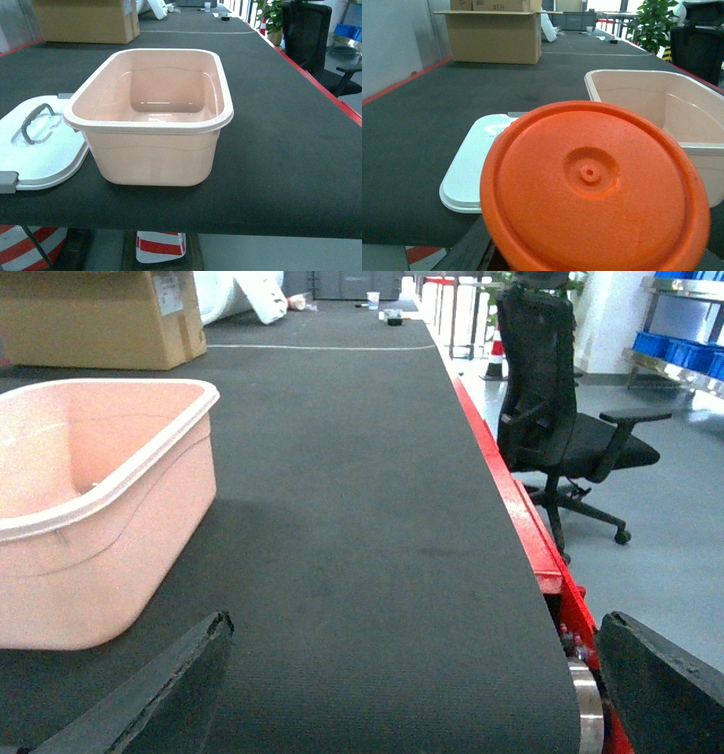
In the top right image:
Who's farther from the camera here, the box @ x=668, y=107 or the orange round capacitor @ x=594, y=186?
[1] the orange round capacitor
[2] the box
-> 2
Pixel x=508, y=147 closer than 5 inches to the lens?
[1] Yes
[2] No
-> 1
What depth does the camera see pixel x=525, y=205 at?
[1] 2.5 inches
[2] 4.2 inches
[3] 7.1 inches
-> 1
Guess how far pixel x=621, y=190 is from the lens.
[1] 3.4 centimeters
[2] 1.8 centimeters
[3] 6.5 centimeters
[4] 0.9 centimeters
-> 3
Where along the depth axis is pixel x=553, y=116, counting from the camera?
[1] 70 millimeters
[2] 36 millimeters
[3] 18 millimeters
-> 1
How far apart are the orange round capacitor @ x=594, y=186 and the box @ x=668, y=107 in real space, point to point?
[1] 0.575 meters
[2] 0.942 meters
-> 1
